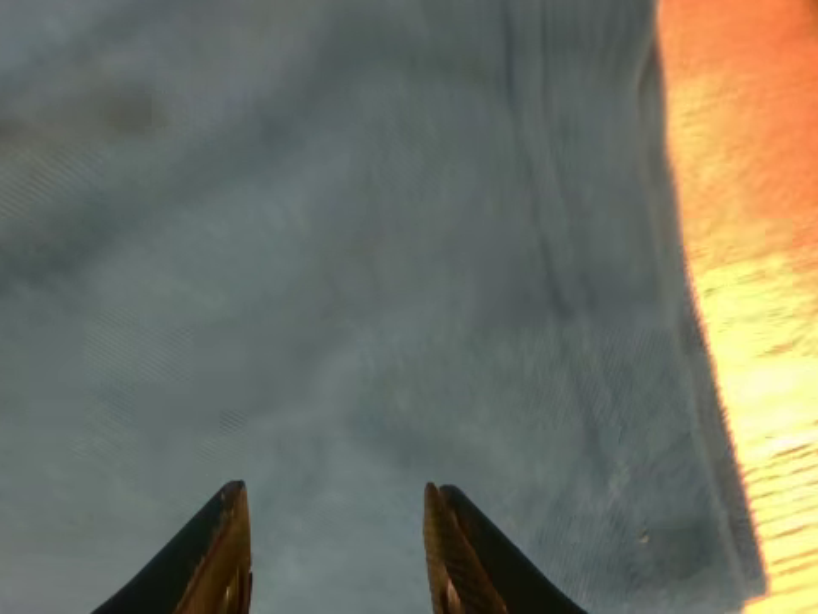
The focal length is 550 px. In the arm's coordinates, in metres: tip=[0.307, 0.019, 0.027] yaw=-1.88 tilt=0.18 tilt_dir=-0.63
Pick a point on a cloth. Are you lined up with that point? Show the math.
Cloth: at (237, 256)
Going straight down, the gripper lands at: (341, 408)
Error right in the picture ≈ -0.023 m
Error up in the picture ≈ 0.037 m
Picture right, in the arm's axes = (cos(yaw), sin(yaw)) = (cos(-1.88), sin(-1.88)) = (-0.304, -0.953)
Picture up, in the arm's axes = (-sin(yaw), cos(yaw)) = (0.953, -0.304)
Move = error right × picture right + error up × picture up = -0.023 × (-0.304, -0.953) + 0.037 × (0.953, -0.304) = (0.042, 0.011) m
New position = tip + move = (0.307, 0.019) + (0.042, 0.011) = (0.349, 0.030) m
Length of the move = √(0.042² + 0.011²) = 0.043 m
Lined up (within 0.02 m)? 0.043 ≥ 0.02, so no
